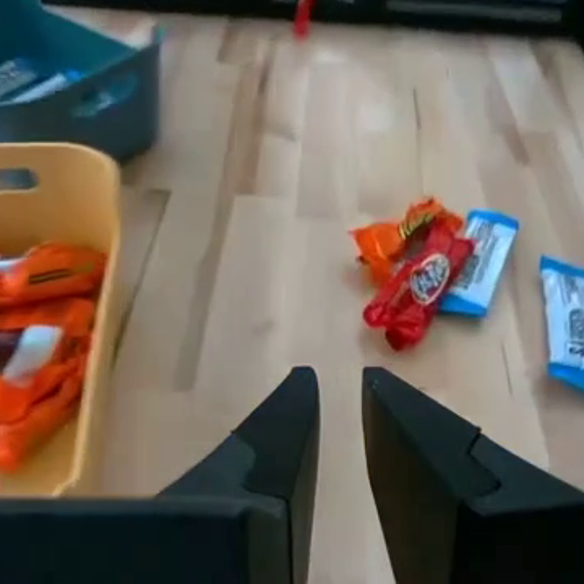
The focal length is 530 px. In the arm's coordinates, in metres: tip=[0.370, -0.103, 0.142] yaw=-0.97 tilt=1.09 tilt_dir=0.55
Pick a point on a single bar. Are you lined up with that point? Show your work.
Single bar: pixel (578, 325)
Where the gripper would land if lowered straight down: (289, 578)
Gap right in the image ≈ 0.154 m
Gap up in the image ≈ 0.118 m
Image right, in the arm's axes = (cos(yaw), sin(yaw)) = (cos(-0.97), sin(-0.97)) = (0.565, -0.825)
Image up, in the arm's axes = (-sin(yaw), cos(yaw)) = (0.825, 0.565)
Move = gap right × image right + gap up × image up = 0.154 × (0.565, -0.825) + 0.118 × (0.825, 0.565) = (0.184, -0.060) m
New position = tip + move = (0.370, -0.103) + (0.184, -0.060) = (0.554, -0.163) m
Distance to move = √(0.184² + (-0.060)²) = 0.194 m
Lined up (within 0.02 m)? 0.194 ≥ 0.02, so no
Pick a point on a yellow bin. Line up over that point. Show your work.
Yellow bin: pixel (13, 163)
Where the gripper would land if lowered straight down: (289, 578)
Gap right in the image ≈ -0.147 m
Gap up in the image ≈ 0.170 m
Image right, in the arm's axes = (cos(yaw), sin(yaw)) = (cos(-0.97), sin(-0.97)) = (0.565, -0.825)
Image up, in the arm's axes = (-sin(yaw), cos(yaw)) = (0.825, 0.565)
Move = gap right × image right + gap up × image up = -0.147 × (0.565, -0.825) + 0.170 × (0.825, 0.565) = (0.057, 0.217) m
New position = tip + move = (0.370, -0.103) + (0.057, 0.217) = (0.427, 0.114) m
Distance to move = √(0.057² + 0.217²) = 0.224 m
Lined up to begin with (within 0.02 m)? 0.224 ≥ 0.02, so no
